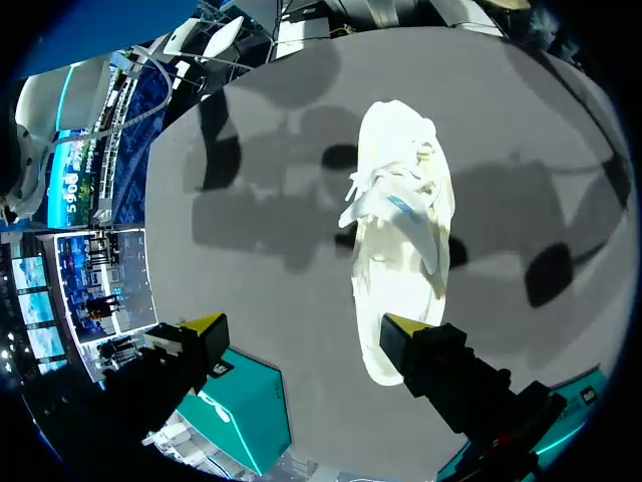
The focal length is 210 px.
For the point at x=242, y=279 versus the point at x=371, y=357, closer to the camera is the point at x=371, y=357.
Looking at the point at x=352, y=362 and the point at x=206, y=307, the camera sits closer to the point at x=352, y=362.
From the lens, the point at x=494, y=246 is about 187 mm away.
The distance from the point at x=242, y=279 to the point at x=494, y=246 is 395 mm.
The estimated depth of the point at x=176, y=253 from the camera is 482 mm.
